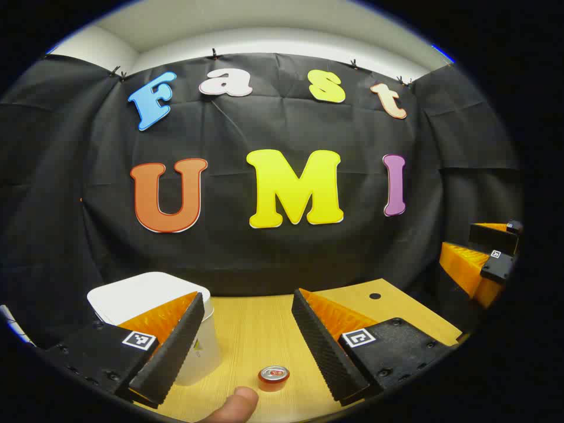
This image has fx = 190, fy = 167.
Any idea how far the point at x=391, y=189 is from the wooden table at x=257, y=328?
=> Best guess: 76.8 cm.
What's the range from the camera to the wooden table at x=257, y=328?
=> 46.7 cm or so.
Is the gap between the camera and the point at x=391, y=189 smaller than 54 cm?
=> No
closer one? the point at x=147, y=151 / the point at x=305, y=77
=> The point at x=147, y=151 is closest.
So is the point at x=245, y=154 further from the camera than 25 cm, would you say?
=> Yes
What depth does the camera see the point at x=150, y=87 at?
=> Around 52.0 cm.
